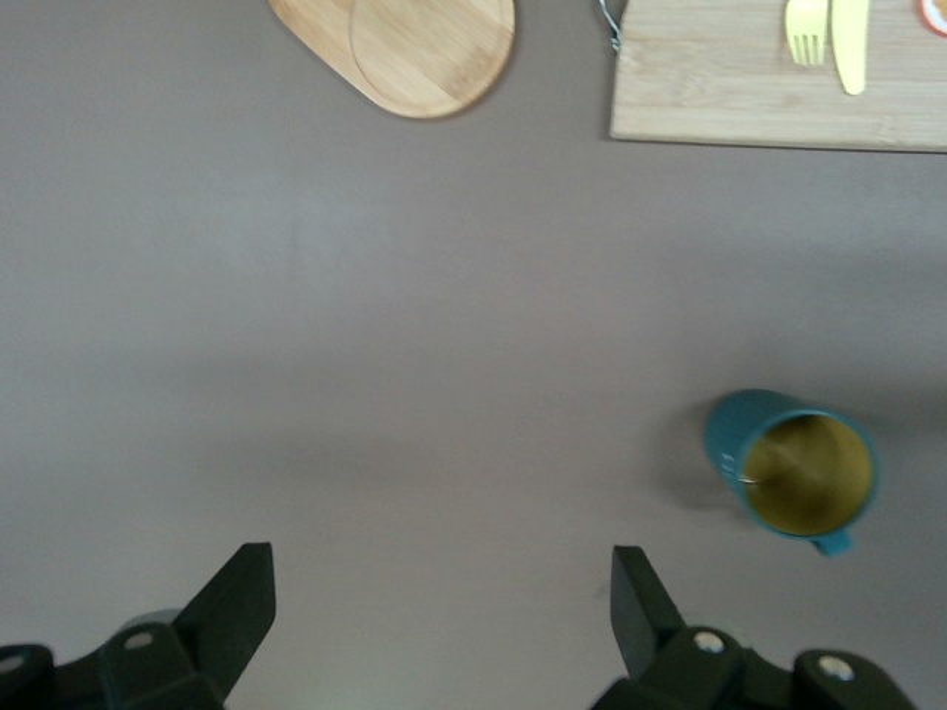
For this image, determine the depth of the cup located at (792, 469). Reply in plain English.

Estimated at 0.424 m.

Do we move right or left to line up with the cup located at (792, 469)? Reply in plain English.

That's right.

